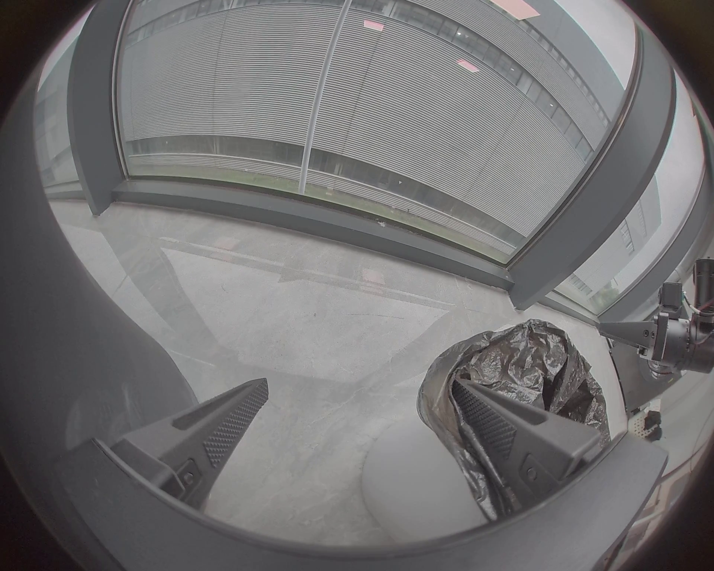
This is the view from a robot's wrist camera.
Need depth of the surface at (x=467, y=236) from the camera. Its depth is about 51cm.
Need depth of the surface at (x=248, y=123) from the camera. Its depth is about 31cm.
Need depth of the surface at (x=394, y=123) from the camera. Its depth is about 32cm.
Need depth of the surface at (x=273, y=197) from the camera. Its depth is about 42cm.
